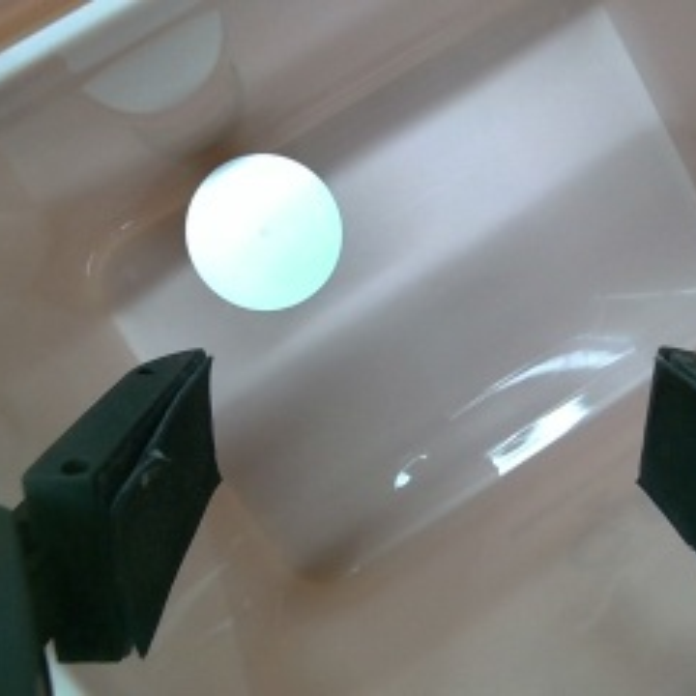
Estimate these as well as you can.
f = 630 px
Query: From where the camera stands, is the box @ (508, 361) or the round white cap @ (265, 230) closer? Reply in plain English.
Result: Between the round white cap @ (265, 230) and the box @ (508, 361), the nearer to the camera turns out to be the round white cap.
